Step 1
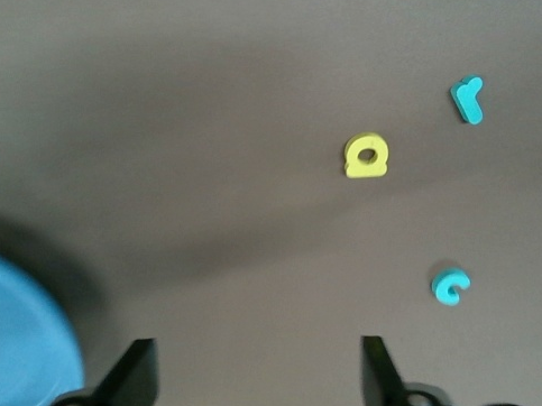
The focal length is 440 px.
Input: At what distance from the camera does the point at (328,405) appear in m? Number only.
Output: 0.343
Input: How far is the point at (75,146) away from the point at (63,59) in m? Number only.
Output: 0.047
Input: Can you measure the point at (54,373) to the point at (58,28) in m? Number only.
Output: 0.222
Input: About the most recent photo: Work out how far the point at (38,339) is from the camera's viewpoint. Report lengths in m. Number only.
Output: 0.291
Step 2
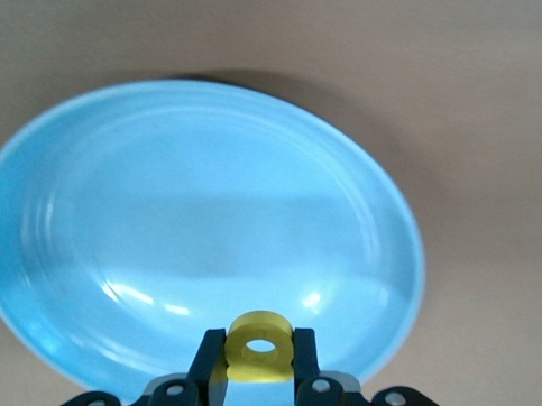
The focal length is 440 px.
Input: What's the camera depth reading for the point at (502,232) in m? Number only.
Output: 0.205
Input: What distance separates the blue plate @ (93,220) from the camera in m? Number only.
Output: 0.205
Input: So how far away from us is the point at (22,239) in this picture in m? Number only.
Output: 0.202
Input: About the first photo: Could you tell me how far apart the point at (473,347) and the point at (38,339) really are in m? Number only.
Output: 0.310
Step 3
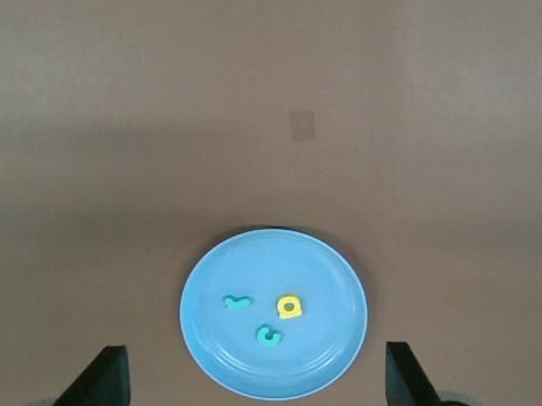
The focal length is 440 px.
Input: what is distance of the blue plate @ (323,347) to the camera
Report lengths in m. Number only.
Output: 0.484
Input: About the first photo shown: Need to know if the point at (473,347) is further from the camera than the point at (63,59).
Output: yes
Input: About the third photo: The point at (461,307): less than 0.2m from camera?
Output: no
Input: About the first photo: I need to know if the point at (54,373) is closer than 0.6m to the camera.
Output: yes
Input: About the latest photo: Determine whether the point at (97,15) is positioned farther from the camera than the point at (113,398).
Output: yes
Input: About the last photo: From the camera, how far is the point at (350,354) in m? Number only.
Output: 0.468
